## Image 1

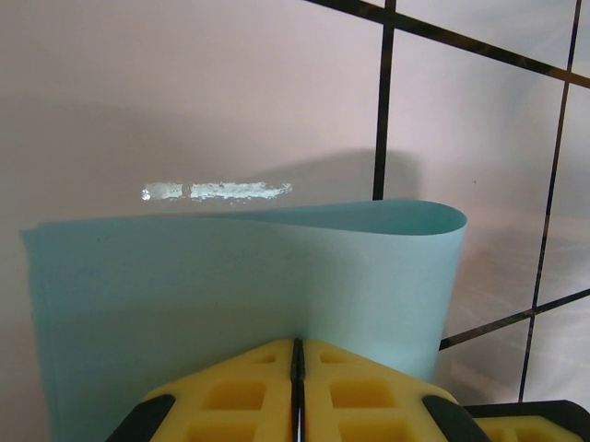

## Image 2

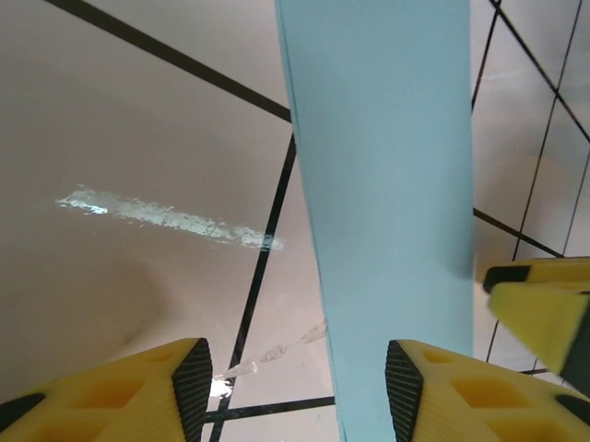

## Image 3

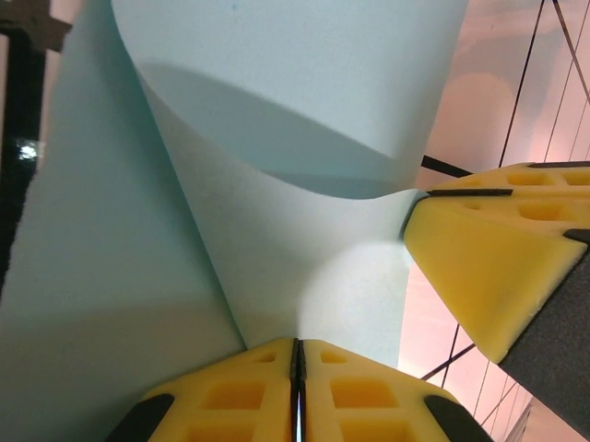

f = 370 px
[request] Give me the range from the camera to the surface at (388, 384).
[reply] 0.068 metres.
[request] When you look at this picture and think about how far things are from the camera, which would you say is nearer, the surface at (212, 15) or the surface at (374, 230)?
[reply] The surface at (212, 15).
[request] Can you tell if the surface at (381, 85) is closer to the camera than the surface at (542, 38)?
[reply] Yep.
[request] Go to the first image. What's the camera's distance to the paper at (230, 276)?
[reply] 0.082 metres.
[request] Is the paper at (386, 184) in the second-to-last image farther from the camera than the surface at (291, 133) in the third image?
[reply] Yep.
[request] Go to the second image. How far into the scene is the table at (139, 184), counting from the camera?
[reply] 0.093 metres.
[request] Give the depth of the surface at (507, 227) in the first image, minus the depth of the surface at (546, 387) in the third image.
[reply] 0.058 metres.
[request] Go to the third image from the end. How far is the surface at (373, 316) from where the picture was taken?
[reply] 0.102 metres.
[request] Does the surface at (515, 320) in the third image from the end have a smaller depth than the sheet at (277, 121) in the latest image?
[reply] Nope.
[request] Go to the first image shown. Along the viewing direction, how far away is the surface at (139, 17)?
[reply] 0.065 metres.
